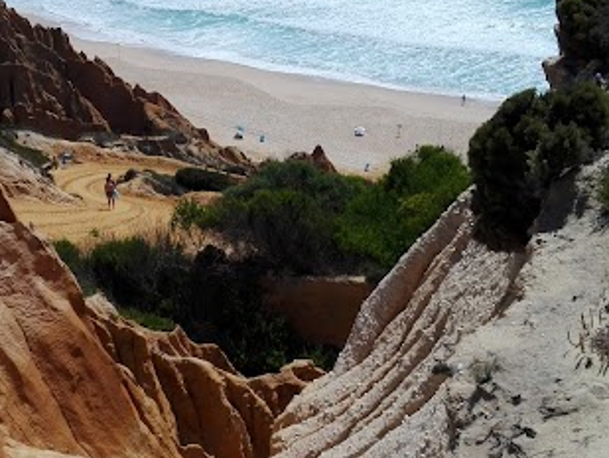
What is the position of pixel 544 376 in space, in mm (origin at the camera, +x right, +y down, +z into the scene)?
(2101, 1287, 10523)

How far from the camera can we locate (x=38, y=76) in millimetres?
47950

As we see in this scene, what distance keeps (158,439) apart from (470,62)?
45003 mm

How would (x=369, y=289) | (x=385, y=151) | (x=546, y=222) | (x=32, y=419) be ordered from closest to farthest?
(x=546, y=222)
(x=32, y=419)
(x=369, y=289)
(x=385, y=151)

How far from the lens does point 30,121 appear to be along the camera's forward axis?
47.0 meters

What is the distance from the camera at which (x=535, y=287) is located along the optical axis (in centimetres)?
1215

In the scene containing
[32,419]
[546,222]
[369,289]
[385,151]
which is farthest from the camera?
[385,151]

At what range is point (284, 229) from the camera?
88.2 feet

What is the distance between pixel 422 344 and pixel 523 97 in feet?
13.0

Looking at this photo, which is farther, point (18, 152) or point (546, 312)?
point (18, 152)

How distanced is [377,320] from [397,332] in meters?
1.23

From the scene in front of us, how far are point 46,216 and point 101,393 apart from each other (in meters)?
14.6

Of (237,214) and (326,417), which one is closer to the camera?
(326,417)

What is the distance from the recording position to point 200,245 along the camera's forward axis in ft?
90.8

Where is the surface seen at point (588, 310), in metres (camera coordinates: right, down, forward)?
(2.70, 0.78, 11.48)

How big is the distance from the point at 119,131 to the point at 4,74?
16.9ft

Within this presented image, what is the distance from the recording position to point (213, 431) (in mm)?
19486

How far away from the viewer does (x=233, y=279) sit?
86.0 ft

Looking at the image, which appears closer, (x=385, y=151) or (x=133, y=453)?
(x=133, y=453)

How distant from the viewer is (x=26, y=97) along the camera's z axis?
4750 centimetres

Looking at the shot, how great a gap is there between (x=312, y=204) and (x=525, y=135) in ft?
43.1

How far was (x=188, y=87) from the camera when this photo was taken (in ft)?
188

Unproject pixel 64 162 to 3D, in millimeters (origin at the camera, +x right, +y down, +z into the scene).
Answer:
(-8391, -2309, 41242)
